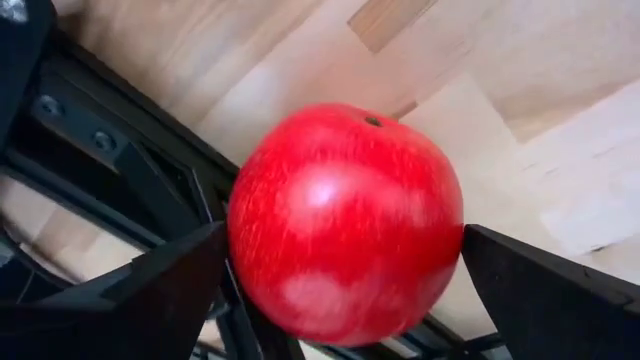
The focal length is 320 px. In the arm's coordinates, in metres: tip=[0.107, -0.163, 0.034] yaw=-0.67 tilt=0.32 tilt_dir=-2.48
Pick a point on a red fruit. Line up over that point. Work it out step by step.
Red fruit: pixel (345, 206)
Where the gripper would land: (351, 239)
Error right in the picture ≈ -0.003 m
Error up in the picture ≈ 0.021 m
Picture right, in the arm's axes = (cos(yaw), sin(yaw)) = (cos(-0.67), sin(-0.67)) = (0.784, -0.621)
Picture up, in the arm's axes = (-sin(yaw), cos(yaw)) = (0.621, 0.784)
Move = error right · picture right + error up · picture up = -0.003 · (0.784, -0.621) + 0.021 · (0.621, 0.784) = (0.011, 0.018) m
Target = tip + move = (0.107, -0.163) + (0.011, 0.018) = (0.118, -0.145) m
Distance to move = √(0.011² + 0.018²) = 0.021 m
Lined up to begin with (within 0.02 m)? 0.021 ≥ 0.02, so no
